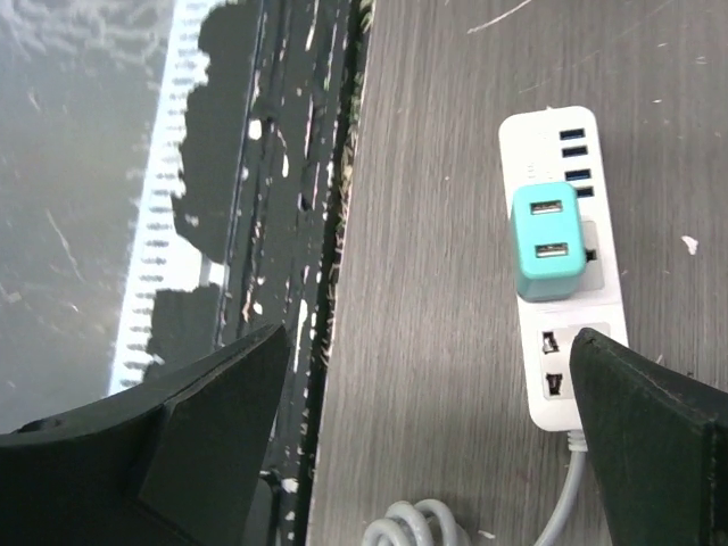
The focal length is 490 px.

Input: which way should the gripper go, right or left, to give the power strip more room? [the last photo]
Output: Left.
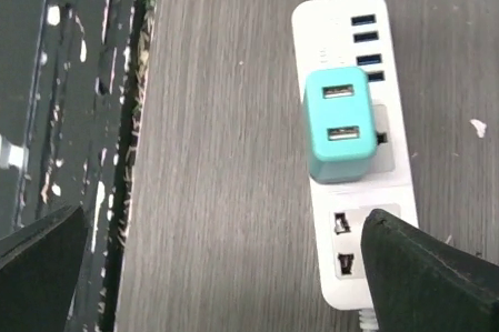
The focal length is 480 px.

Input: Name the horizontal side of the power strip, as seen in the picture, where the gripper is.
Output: Left.
